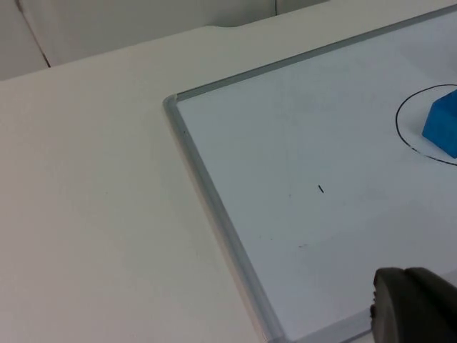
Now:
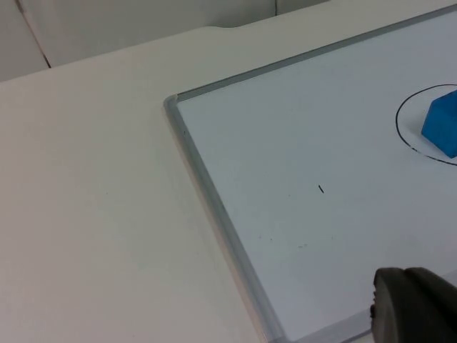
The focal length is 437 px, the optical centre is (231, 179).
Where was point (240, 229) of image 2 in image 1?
[240, 229]
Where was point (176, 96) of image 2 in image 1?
[175, 95]
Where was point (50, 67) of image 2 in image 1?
[49, 66]
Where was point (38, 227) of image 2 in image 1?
[37, 227]
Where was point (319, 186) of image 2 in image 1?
[319, 186]
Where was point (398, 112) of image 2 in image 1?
[397, 113]
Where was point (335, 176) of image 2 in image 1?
[336, 176]
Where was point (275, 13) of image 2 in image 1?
[275, 13]
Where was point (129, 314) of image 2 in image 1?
[128, 314]
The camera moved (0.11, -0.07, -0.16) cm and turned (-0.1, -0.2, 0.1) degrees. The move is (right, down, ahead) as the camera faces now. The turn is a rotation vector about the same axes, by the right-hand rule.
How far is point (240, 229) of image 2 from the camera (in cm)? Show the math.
Match in image 1: (240, 229)
Lens distortion: small
With the camera's turn undone = (240, 229) rotated by (0.1, 0.2, -0.1) degrees = (242, 228)
Shift in x = 242 - 240 = 2 px, too small to triangulate
Depth by eye: about 45.9 cm
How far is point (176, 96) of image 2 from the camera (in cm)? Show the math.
Match in image 1: (175, 95)
Lens distortion: small
With the camera's turn undone = (175, 95) rotated by (0.1, 0.2, -0.1) degrees = (176, 94)
Shift in y = 94 - 96 = -2 px, too small to triangulate
Depth by eye: about 61.8 cm
